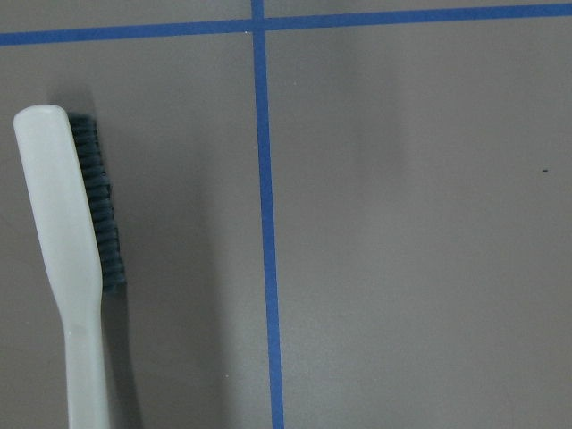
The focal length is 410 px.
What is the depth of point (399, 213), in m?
0.340
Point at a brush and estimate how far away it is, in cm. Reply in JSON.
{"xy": [66, 178], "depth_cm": 29.4}
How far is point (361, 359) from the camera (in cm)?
34.5
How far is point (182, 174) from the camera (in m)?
0.340
